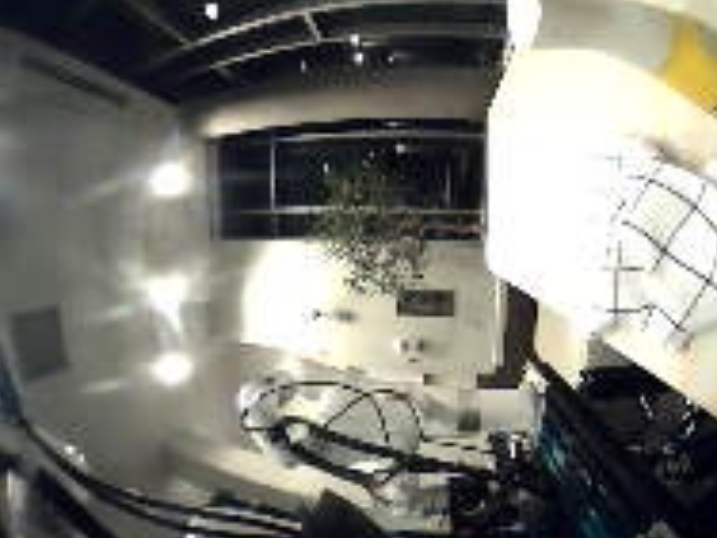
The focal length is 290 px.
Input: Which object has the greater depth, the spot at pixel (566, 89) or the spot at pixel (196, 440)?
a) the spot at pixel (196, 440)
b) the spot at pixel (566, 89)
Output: a) the spot at pixel (196, 440)
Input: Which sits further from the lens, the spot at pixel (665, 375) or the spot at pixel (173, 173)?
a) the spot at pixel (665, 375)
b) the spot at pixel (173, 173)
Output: b) the spot at pixel (173, 173)
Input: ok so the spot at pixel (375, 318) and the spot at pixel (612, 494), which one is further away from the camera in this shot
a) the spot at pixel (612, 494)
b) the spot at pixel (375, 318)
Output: b) the spot at pixel (375, 318)
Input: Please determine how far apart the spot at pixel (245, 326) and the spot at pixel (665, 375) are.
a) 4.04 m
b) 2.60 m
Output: a) 4.04 m
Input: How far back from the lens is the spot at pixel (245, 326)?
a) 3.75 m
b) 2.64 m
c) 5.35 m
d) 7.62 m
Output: a) 3.75 m
